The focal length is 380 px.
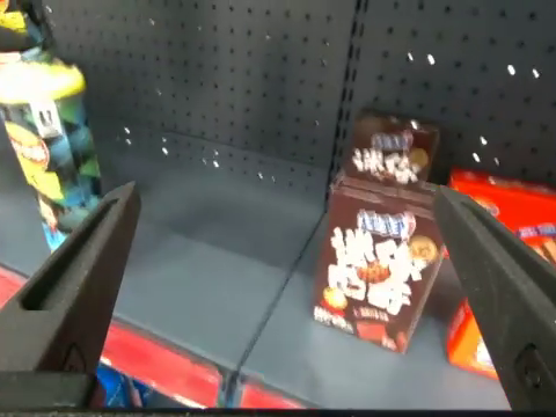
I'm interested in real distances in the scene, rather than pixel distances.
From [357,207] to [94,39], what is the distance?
0.507m

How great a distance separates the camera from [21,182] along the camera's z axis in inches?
21.31

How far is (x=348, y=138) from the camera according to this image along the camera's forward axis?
1.550ft

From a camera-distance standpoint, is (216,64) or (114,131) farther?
(114,131)

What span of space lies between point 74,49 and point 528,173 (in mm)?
651

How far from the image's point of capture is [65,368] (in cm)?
7.0

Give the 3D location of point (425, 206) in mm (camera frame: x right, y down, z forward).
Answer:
(105, -1, 274)

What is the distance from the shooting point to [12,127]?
0.283 meters

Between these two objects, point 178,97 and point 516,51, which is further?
point 178,97

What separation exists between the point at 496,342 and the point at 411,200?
19.5 cm

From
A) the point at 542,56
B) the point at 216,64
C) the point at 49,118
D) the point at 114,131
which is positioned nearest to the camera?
the point at 49,118

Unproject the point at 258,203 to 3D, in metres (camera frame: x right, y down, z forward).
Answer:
(-0.027, -0.007, 0.524)

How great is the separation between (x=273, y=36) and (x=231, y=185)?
0.211 metres

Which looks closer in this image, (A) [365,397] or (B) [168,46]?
(A) [365,397]

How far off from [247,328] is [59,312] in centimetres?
29.8

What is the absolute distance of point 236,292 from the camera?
0.390 m

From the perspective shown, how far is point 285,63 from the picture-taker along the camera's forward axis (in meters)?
0.456

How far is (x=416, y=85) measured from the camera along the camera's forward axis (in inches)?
16.33

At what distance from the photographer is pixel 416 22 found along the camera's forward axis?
0.387m

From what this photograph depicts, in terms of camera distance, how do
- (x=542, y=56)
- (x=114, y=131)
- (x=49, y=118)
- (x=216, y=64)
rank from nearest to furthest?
(x=49, y=118) < (x=542, y=56) < (x=216, y=64) < (x=114, y=131)

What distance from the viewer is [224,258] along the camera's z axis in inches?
16.98

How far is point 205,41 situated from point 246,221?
239mm

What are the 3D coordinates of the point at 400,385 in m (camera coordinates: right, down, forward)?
(0.102, 0.147, 0.319)
